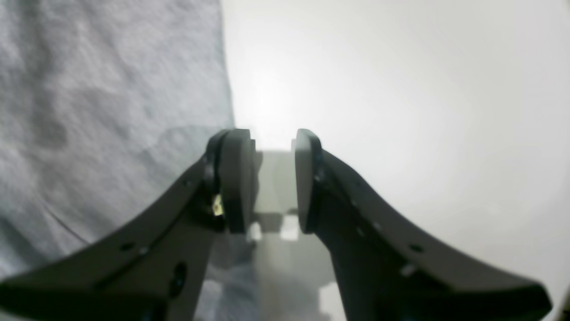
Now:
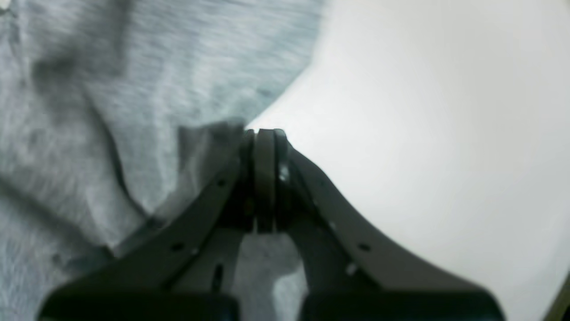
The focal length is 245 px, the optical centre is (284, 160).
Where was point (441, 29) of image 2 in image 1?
out of view
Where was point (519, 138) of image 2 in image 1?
[457, 54]
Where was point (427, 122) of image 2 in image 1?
[334, 57]
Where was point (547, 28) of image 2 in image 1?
out of view
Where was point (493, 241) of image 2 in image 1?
[458, 177]
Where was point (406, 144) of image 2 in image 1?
[316, 83]
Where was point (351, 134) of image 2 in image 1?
[252, 83]
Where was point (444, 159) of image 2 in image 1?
[366, 92]
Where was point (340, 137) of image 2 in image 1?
[242, 88]
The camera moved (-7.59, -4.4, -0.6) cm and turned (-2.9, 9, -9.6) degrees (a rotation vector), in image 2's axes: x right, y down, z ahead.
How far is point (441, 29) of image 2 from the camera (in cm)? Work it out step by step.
Same point in image 1: out of view, so can't triangulate
Estimated depth: about 15.0 cm
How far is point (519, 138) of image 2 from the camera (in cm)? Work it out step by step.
Same point in image 1: (457, 54)
Lens distortion: small
Corrected for the turn = (457, 54) rotated by (2.9, -9, 9.6) degrees = (422, 75)
Parallax in x = 422 - 519 = -97 px
Pixels from centre = 422 - 284 = 138 px
Depth = (focal length * move right - pixels from centre * move ahead) / parallax = (245 * (-7.59) - 138 * (-0.6)) / (-97) = (-1859.55 - (-82.8)) / (-97) = -1776.75 / (-97) = 18.3 cm
